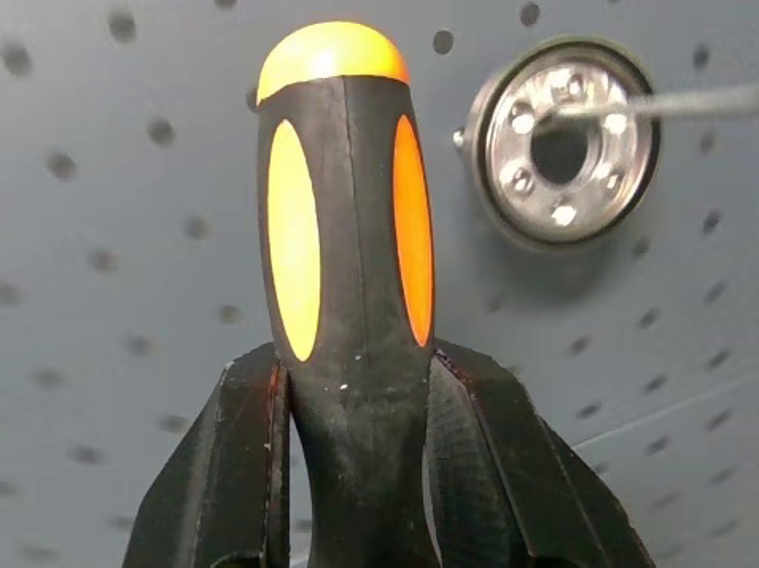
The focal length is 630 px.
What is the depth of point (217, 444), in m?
0.07
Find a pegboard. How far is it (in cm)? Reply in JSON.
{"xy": [26, 295], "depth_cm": 16.8}
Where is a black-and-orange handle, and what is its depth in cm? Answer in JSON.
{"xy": [347, 248], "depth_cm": 8.4}
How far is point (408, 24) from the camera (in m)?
0.16
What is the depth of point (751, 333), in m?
0.22
